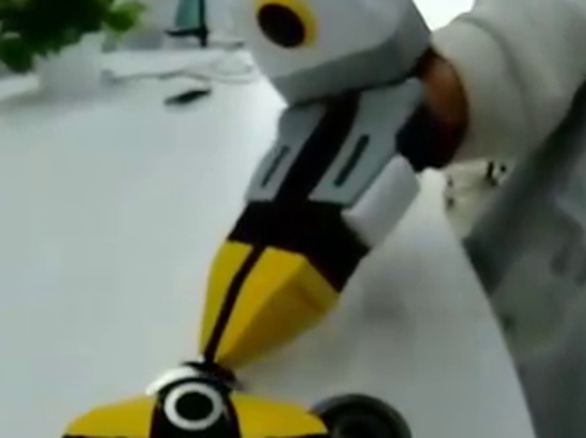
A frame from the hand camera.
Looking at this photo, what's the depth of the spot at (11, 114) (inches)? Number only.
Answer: 20.8
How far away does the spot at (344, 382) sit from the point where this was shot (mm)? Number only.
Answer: 158
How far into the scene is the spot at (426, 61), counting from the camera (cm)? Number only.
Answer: 16.2
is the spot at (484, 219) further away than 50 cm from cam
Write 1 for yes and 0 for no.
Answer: 0
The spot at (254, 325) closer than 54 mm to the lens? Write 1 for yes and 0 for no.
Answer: 0
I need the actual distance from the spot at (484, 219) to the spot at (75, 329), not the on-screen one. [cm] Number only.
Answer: 28.5
